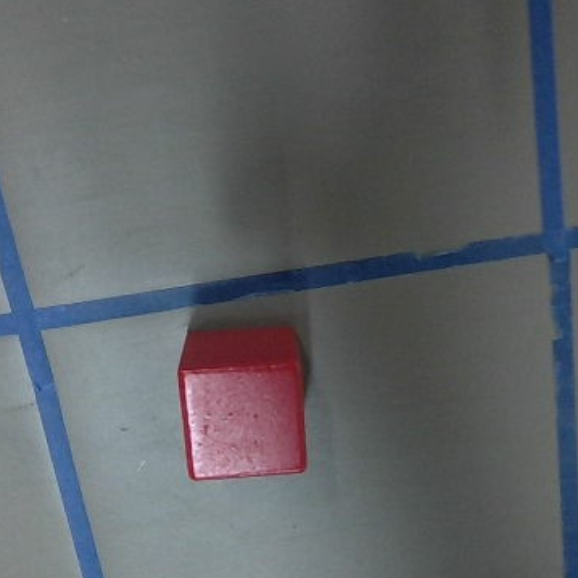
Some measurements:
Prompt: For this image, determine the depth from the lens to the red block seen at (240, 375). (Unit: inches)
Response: 11 inches.

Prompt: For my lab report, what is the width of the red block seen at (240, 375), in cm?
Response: 5 centimeters.

